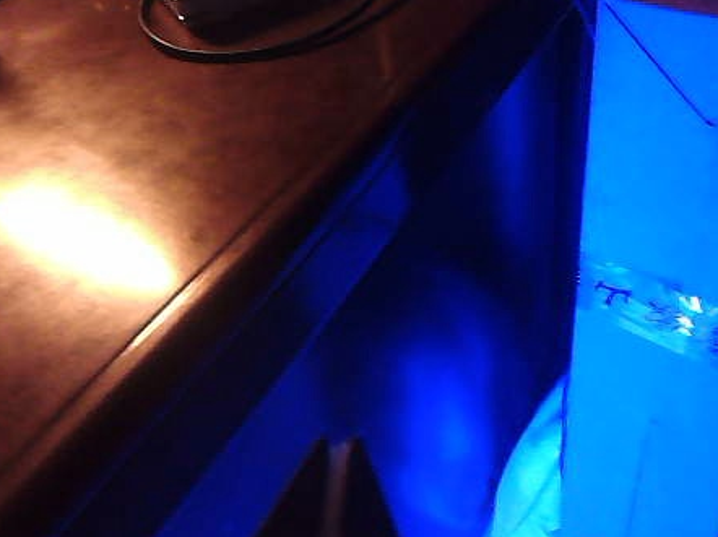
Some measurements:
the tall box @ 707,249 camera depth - 0.37 m
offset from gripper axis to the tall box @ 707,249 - right by 0.16 m, then down by 0.15 m
